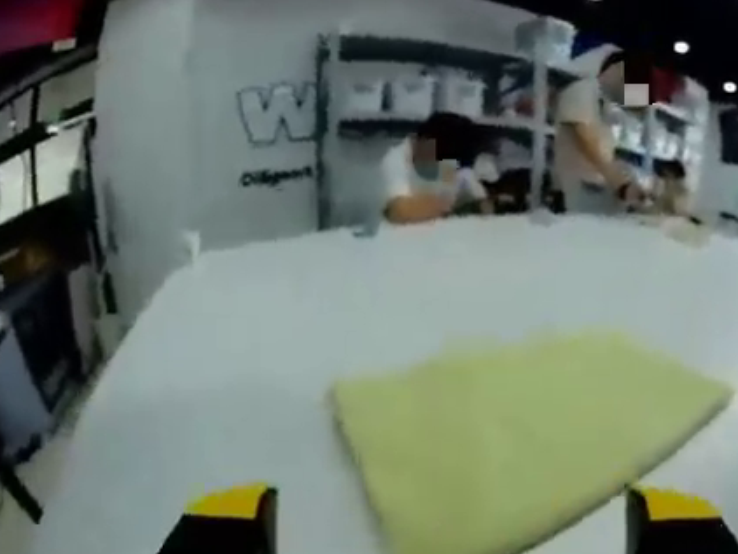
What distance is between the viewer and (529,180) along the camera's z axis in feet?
9.02

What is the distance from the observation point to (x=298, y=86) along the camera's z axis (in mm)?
2550

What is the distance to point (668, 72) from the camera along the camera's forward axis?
2868 mm

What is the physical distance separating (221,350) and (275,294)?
20.2cm

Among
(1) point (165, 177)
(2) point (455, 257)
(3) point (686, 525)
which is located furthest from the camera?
(1) point (165, 177)

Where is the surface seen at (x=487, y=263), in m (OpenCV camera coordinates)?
(0.241, -0.032, 0.740)

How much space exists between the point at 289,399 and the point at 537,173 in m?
2.73

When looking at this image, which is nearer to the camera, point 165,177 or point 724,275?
point 724,275

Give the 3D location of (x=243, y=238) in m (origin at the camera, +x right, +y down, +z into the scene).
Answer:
(-0.955, -0.307, 2.713)

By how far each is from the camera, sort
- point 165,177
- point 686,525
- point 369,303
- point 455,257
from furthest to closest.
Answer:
point 165,177
point 455,257
point 369,303
point 686,525

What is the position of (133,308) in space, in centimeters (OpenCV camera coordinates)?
(-171.1, 14.9, 228.1)

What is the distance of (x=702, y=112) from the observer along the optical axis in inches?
116.40

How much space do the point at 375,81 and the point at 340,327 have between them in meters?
2.15

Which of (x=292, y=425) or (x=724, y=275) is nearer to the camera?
(x=292, y=425)

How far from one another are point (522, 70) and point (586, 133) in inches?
69.30

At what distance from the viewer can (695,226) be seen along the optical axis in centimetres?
131.6

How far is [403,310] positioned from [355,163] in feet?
7.82

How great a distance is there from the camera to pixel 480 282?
0.63 m

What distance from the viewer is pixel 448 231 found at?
107.5 centimetres

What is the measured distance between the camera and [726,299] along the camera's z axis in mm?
484

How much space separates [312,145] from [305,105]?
1.077ft

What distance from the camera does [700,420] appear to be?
8.76 inches

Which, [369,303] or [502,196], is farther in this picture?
[502,196]
